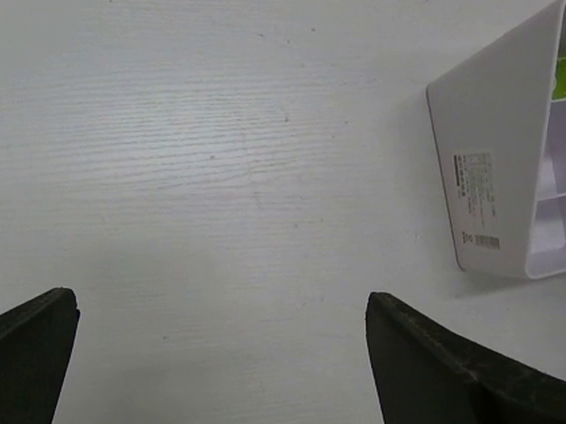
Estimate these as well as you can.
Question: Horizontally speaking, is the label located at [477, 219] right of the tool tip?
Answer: Yes

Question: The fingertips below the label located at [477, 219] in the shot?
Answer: Yes.

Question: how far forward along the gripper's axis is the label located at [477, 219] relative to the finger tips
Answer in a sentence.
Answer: The approach-axis offset between the TCP and the label located at [477, 219] is 15.0 centimetres.

